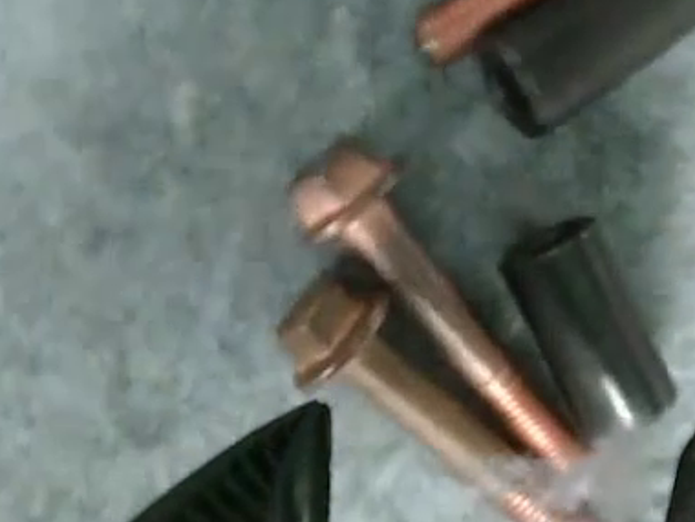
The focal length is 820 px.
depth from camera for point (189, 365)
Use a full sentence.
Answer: Point (189, 365) sits 5.3 in from the camera.
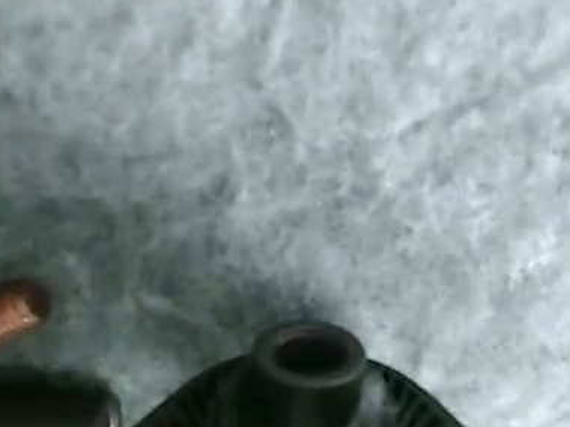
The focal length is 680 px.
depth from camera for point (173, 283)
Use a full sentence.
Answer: Point (173, 283) sits 4.9 in from the camera.
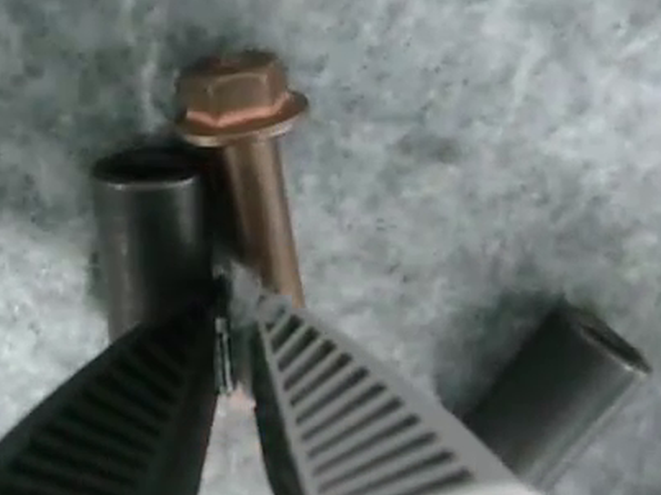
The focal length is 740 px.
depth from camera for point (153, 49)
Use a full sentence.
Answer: Point (153, 49) sits 4.4 in from the camera.
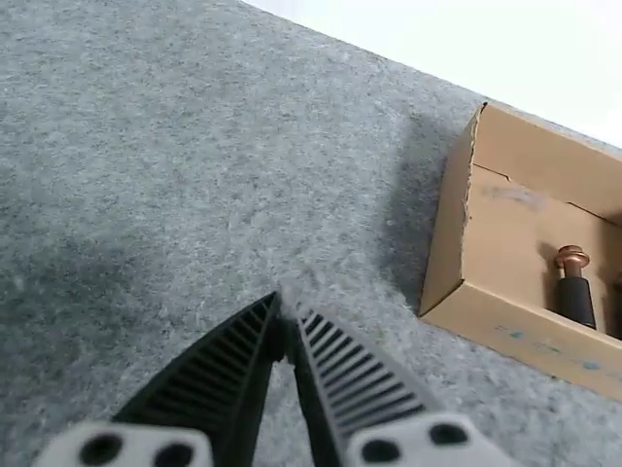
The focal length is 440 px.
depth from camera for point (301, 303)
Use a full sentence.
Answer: Point (301, 303) sits 4.5 in from the camera.
